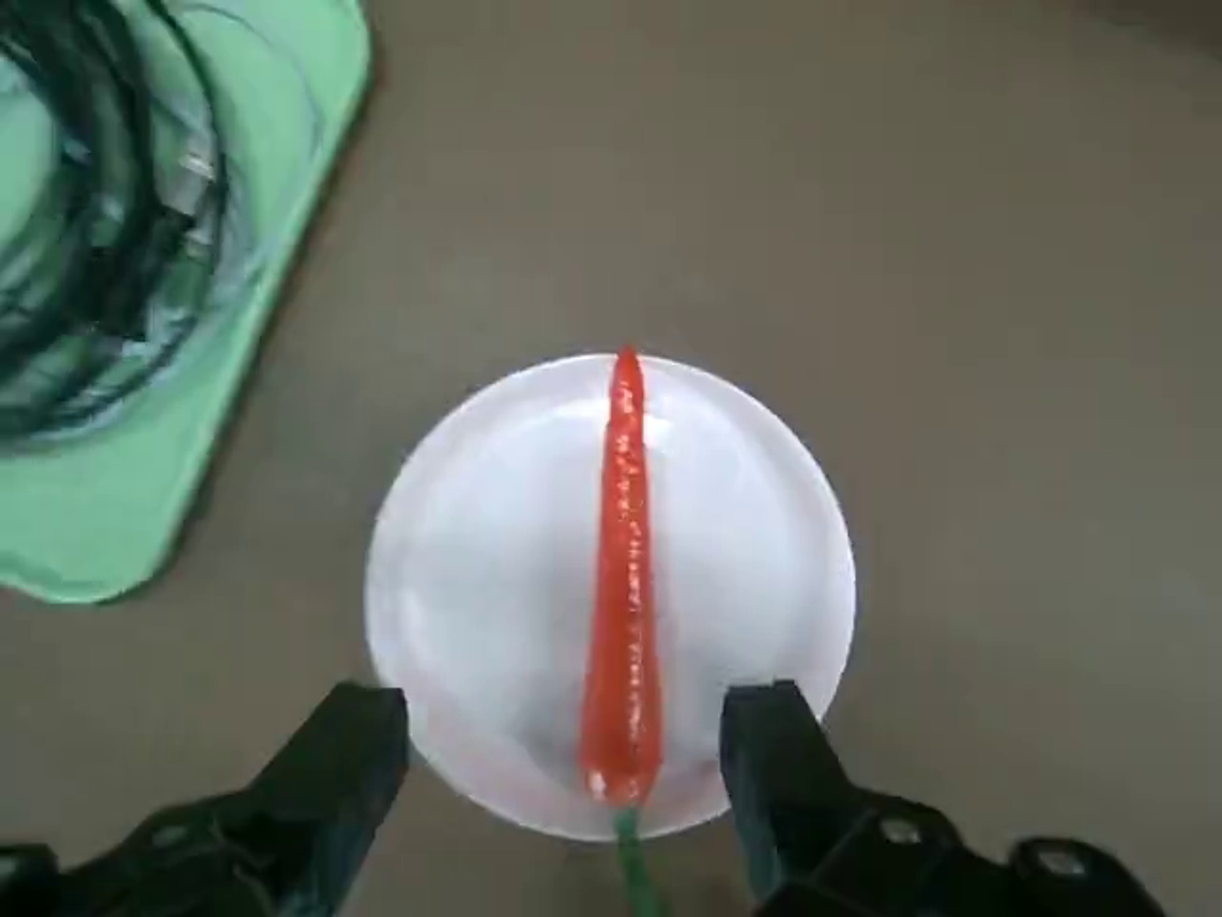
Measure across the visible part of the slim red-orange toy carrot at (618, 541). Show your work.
Real size ≈ 20.2 cm
Edges: (617, 356), (621, 862)
Size in the image = √((621 - 617)² + (862 - 356)²) = 506 px
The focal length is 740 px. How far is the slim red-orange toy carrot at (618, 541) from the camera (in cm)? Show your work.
Distance from the camera = focal length × real size / size in the image = 740 × 20.2 / 506 = 29.5 cm
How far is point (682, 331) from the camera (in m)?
0.296
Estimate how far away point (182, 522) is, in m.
0.289
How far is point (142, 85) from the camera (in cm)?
27.5
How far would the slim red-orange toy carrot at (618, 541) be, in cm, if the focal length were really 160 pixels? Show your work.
Distance from the camera = focal length × real size / size in the image = 160 × 20.2 / 506 = 6.4 cm
